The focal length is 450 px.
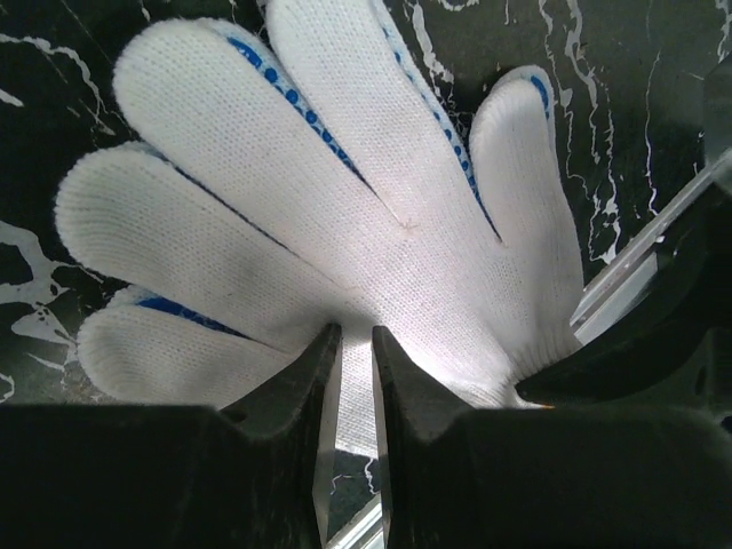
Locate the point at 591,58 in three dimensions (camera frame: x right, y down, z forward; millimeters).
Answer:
(90, -84, 170)

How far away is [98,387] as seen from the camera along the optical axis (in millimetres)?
112

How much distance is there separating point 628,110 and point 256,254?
0.18 m

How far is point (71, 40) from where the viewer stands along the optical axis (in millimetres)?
92

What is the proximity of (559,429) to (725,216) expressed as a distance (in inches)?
5.18

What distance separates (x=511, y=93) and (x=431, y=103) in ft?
0.10

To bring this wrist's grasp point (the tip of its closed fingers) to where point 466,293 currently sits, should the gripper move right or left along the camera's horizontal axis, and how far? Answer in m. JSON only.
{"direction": "right", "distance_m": 0.040}

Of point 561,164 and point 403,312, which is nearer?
point 403,312

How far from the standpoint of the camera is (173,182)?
0.10 metres

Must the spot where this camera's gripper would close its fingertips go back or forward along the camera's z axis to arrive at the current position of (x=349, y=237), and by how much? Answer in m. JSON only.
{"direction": "back", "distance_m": 0.020}

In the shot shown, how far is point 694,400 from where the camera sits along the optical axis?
0.369ft

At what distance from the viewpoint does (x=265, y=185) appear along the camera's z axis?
0.11 m

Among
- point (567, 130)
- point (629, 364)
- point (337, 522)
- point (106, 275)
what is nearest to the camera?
point (106, 275)

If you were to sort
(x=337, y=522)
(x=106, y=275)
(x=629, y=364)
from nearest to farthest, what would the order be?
(x=106, y=275), (x=629, y=364), (x=337, y=522)

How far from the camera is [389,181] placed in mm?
131

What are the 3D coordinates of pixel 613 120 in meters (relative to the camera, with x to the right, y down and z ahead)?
(0.110, -0.068, 0.191)

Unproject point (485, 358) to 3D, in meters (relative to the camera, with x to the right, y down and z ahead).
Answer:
(0.051, 0.032, 0.177)

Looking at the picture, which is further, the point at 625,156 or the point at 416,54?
the point at 625,156

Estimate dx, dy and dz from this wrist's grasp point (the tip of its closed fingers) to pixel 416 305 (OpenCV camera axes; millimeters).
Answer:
(21, -9, 3)

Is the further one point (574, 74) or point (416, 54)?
point (574, 74)

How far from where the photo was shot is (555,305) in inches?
7.32

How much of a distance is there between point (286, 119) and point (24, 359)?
0.289ft

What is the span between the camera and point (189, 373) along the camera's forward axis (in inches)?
4.74

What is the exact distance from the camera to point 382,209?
13.3 centimetres

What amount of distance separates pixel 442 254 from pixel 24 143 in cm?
11.6

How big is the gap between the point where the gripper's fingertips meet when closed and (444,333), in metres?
0.04

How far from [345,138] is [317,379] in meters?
0.06
